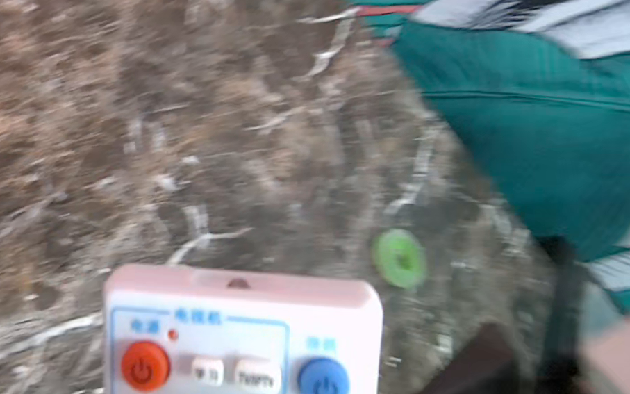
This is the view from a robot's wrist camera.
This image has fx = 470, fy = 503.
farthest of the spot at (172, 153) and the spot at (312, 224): The spot at (312, 224).
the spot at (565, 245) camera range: 71.9 centimeters.
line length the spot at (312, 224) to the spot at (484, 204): 29.1 centimeters.
